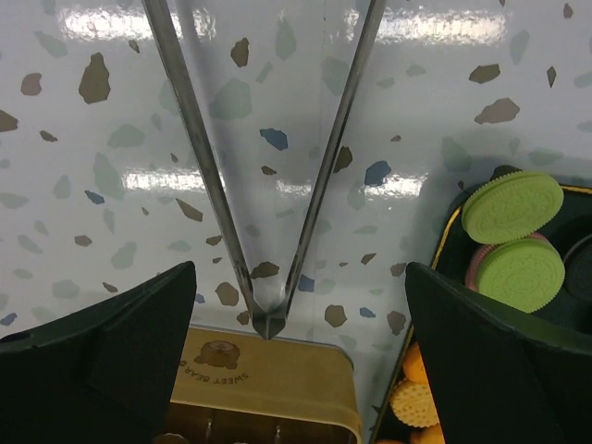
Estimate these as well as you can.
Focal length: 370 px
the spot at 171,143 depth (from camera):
18.9 cm
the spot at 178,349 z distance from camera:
12.9 cm
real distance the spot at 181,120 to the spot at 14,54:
8.2 cm
